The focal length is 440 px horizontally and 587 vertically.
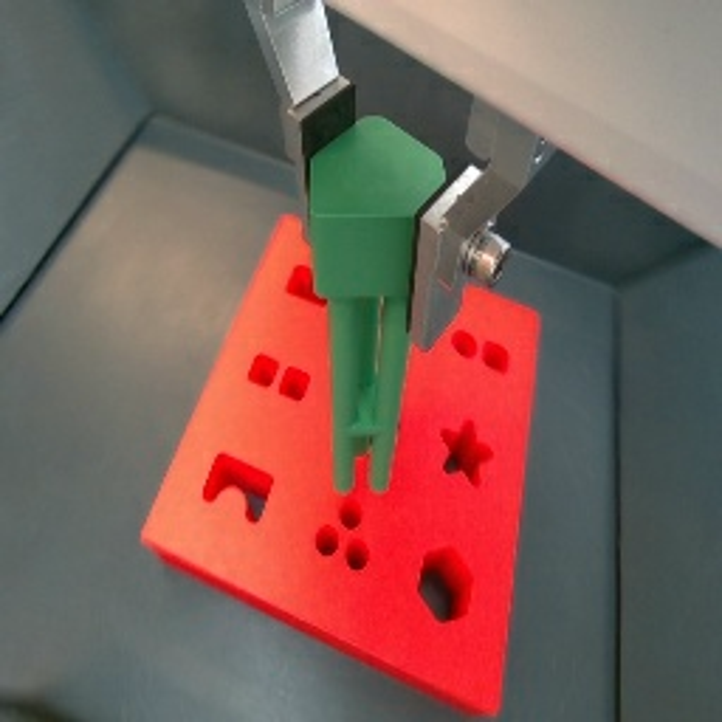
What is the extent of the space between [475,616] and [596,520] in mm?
147

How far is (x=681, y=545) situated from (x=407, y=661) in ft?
0.669

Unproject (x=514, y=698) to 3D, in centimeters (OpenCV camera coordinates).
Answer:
(11.0, 17.2, 29.6)

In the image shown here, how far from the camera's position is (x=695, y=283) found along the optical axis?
0.367 metres

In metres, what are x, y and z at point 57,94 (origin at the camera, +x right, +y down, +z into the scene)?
(-0.285, -0.193, 0.421)

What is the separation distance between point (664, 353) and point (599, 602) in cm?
16.5

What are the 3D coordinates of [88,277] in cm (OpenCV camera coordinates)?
(-24.7, -5.8, 40.8)

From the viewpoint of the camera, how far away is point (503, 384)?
0.335 metres

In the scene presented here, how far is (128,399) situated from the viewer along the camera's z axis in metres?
0.363

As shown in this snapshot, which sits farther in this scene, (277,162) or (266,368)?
(277,162)

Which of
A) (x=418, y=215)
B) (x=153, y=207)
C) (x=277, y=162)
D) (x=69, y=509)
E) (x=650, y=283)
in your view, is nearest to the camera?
(x=418, y=215)

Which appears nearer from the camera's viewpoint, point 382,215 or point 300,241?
point 382,215

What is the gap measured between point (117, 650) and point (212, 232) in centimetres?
28.4

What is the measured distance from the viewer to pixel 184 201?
454mm

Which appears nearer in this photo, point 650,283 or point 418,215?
point 418,215

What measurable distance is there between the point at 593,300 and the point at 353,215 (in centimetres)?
40.2

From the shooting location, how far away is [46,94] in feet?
1.351

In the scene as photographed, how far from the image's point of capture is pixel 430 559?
11.72 inches

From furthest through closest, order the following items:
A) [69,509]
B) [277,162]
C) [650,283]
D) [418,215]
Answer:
[277,162], [650,283], [69,509], [418,215]

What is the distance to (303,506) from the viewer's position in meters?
0.287

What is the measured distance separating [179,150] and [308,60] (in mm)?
416

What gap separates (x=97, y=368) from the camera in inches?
14.62

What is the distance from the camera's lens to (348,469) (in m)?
0.223
